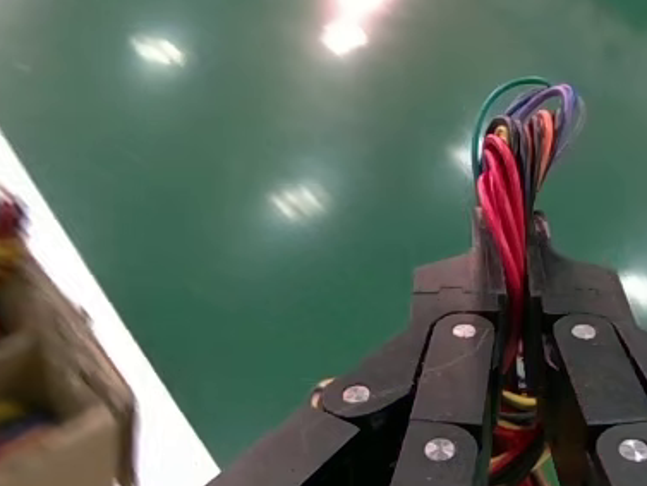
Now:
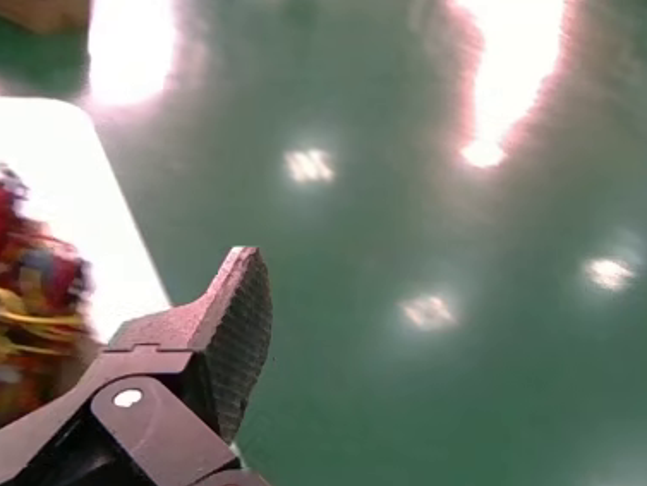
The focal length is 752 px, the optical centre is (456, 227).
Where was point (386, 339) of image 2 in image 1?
[257, 233]
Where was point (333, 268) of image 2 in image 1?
[200, 168]
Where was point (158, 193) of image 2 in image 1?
[8, 95]
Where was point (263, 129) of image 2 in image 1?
[105, 21]
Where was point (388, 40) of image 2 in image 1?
out of view
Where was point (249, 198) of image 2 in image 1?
[99, 94]
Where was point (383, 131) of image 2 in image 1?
[240, 25]
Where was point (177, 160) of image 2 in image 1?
[22, 61]
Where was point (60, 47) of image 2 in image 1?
out of view
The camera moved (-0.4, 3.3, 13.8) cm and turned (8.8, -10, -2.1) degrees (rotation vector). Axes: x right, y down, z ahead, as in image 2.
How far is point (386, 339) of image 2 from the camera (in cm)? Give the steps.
In image 1: (257, 233)
Lens distortion: small
With the camera's turn undone = (257, 233) rotated by (-8.8, 10, 2.1) degrees = (389, 343)
Parallax in y = 343 − 339 = 4 px, too small to triangulate
Depth ≈ 195.0 cm
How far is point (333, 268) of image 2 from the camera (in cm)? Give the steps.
In image 1: (200, 168)
Lens distortion: small
With the camera's turn undone = (200, 168) rotated by (-8.8, 10, 2.1) degrees = (340, 277)
Parallax in y = 277 − 268 = 9 px, too small to triangulate
Depth ≈ 211.8 cm
